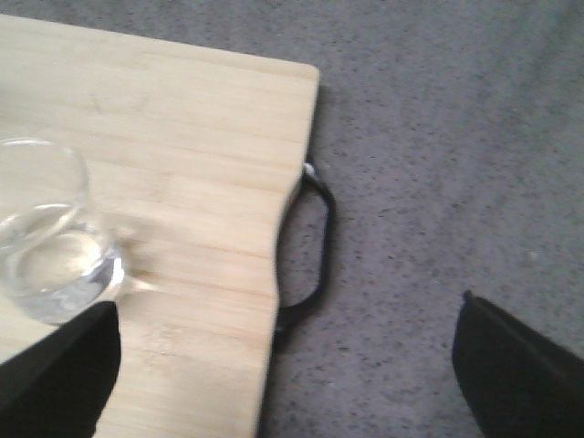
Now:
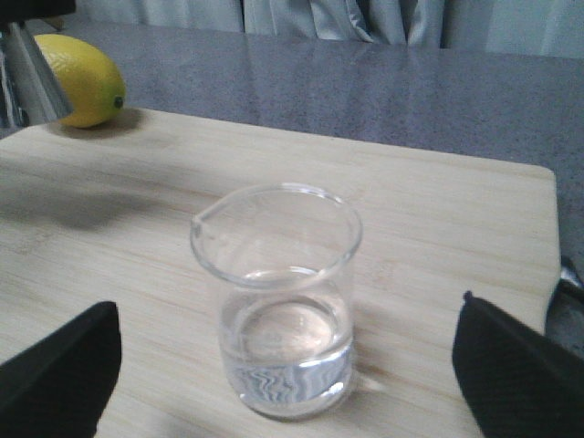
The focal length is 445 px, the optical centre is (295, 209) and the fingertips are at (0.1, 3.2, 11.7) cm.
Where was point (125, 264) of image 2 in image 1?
out of view
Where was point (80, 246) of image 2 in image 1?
out of view
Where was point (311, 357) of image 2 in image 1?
[83, 274]
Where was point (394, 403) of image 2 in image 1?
[158, 296]
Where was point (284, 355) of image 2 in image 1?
[61, 276]
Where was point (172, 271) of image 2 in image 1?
out of view
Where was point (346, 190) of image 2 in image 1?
[130, 99]
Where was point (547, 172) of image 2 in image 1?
[312, 71]
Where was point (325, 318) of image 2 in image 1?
[93, 239]
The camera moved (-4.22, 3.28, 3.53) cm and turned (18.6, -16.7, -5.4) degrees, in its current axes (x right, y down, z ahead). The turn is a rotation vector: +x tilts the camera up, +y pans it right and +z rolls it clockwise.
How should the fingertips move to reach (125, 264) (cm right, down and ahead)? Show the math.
Match in image 1: out of view, so can't triangulate
Estimated depth ≈ 21.1 cm
Right of the camera = (x - centre x) * depth / focal length = (125 - 295) * 21.1 / 445 = -8.1 cm
Down from the camera = (y - centre y) * depth / focal length = (264 - 209) * 21.1 / 445 = 2.6 cm
Offset = (right, down, depth) - fingertips = (-8.1, 2.6, 21.1) - (0.1, 3.2, 11.7) = (-8.2, -0.6, 9.4) cm
Would the fingertips close on that exact spot? no
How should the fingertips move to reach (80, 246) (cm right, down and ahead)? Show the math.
Match in image 1: out of view, so can't triangulate
Estimated depth ≈ 22.5 cm
Right of the camera ≈ -10.7 cm
Down from the camera ≈ 1.9 cm
Offset = (right, down, depth) - fingertips = (-10.7, 1.9, 22.5) - (0.1, 3.2, 11.7) = (-10.8, -1.3, 10.8) cm
Would the fingertips close on that exact spot? no
